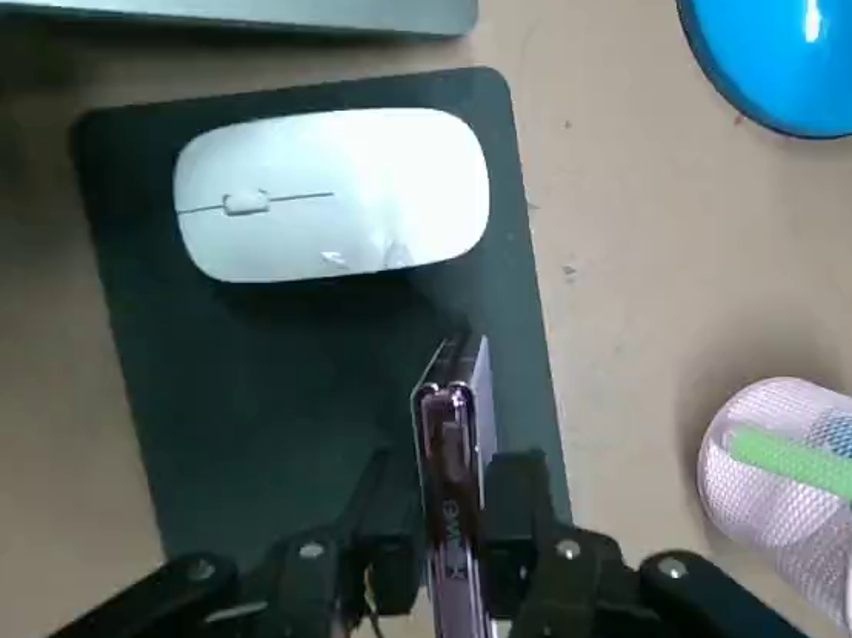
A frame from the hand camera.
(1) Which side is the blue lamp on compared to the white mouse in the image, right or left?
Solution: Right.
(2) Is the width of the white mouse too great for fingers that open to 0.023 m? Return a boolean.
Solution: True
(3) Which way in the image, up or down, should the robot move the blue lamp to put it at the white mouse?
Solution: Down.
